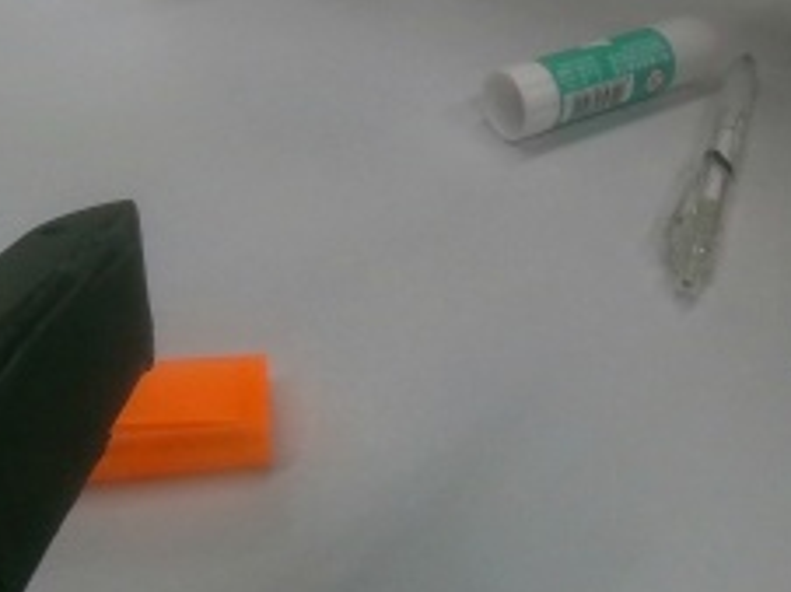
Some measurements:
Q: For a two-finger grasp, how wide is the glue stick @ <551, 89>? I need it in mm.
A: 25
